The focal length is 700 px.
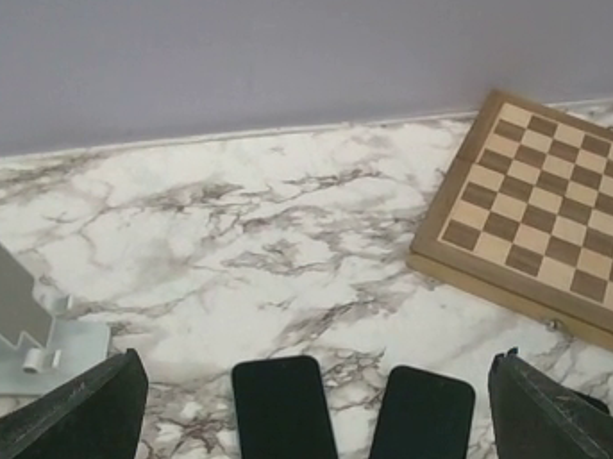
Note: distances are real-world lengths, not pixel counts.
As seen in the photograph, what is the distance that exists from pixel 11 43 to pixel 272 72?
0.779ft

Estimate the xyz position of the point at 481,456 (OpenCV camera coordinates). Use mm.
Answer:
(134, 174, 518)

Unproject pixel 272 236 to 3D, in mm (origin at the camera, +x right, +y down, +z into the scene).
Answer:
(-31, 7, 656)

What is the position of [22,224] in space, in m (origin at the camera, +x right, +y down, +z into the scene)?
(-0.254, -0.004, 0.641)

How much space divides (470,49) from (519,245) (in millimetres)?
242

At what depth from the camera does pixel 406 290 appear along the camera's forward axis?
0.624 metres

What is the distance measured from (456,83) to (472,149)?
0.100 metres

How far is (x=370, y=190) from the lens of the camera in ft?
2.330

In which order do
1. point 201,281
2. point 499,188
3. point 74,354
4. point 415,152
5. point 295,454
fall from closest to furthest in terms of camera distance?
point 295,454
point 74,354
point 201,281
point 499,188
point 415,152

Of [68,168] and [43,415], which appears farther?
[68,168]

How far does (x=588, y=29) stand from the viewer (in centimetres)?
78.6

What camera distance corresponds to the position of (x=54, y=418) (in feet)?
0.349

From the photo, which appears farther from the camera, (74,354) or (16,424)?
(74,354)

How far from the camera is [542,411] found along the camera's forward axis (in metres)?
0.109

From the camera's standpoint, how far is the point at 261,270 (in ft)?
2.059

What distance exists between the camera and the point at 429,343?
0.586 metres

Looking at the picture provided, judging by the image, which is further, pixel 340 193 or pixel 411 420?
pixel 340 193

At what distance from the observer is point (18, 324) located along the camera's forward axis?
488mm

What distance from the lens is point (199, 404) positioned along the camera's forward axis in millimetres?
531

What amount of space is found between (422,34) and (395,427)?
41.3 cm

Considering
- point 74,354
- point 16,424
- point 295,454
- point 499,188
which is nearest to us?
point 16,424

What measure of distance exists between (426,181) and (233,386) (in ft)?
1.029

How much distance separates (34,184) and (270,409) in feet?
1.073
